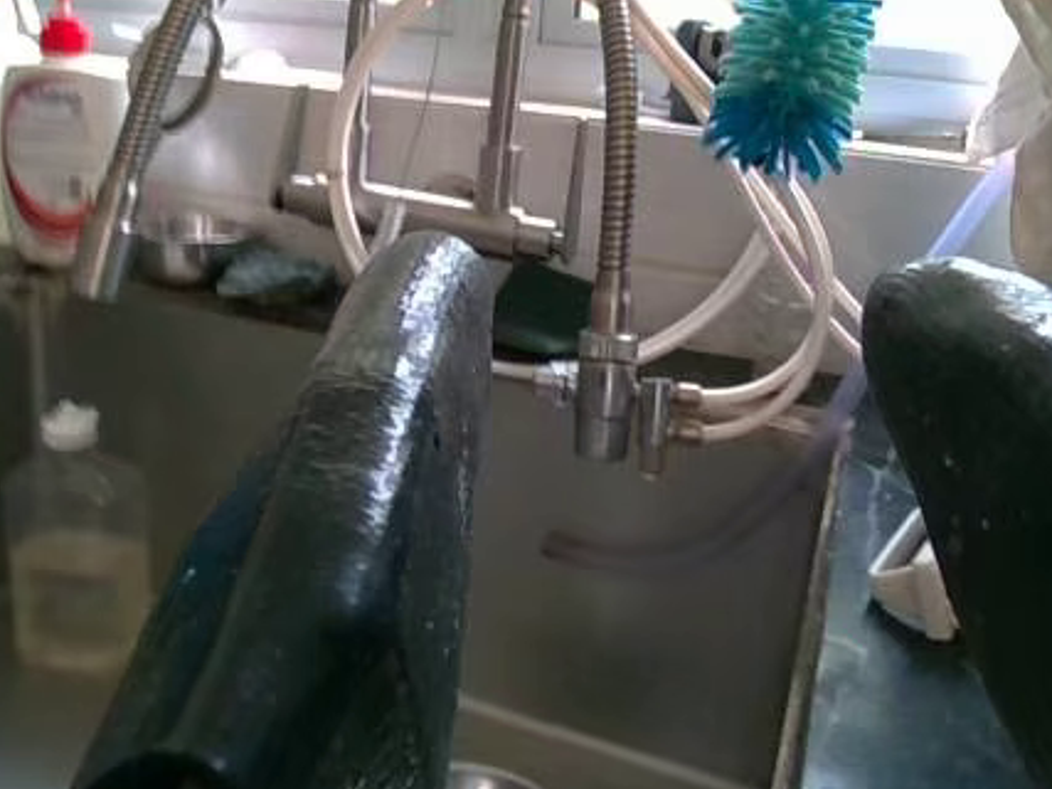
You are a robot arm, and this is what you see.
From the image, the width of the bottle at (72, 501) is estimated at 0.082 metres.
The z-distance from the camera to the bottle at (72, 501) is 0.587 metres.
